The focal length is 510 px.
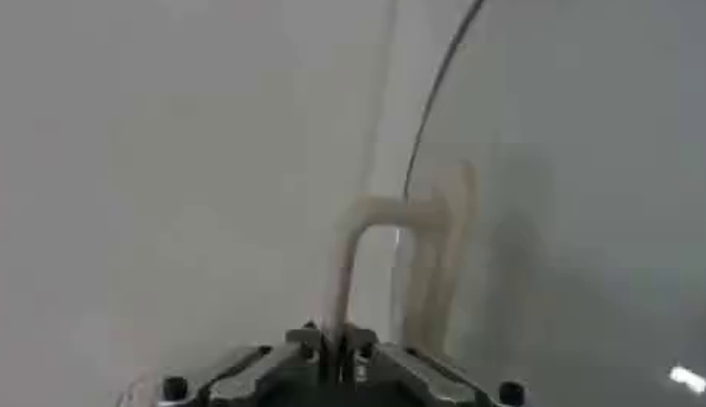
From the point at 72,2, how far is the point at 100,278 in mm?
268

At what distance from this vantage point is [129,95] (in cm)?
46.6

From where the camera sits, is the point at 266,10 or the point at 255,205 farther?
the point at 255,205

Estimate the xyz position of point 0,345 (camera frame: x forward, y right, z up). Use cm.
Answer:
(50.7, -37.5, -15.1)

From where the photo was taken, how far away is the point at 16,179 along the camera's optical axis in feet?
1.538

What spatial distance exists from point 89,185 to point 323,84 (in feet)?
0.821

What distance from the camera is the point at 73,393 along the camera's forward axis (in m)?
0.532

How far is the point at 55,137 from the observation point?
0.465 metres

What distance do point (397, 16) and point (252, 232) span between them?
0.250 meters

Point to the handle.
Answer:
(343, 271)

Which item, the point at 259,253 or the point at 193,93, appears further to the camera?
the point at 259,253

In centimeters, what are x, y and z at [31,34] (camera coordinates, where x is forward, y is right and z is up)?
(44.0, -29.4, 15.4)

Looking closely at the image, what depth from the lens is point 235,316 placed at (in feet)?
1.766

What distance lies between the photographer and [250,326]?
21.43 inches

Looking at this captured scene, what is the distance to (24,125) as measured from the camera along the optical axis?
18.01 inches

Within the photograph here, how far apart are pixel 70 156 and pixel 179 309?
19.1 centimetres

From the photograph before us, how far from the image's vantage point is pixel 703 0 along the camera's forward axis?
0.152 m

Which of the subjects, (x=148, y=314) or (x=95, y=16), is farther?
(x=148, y=314)
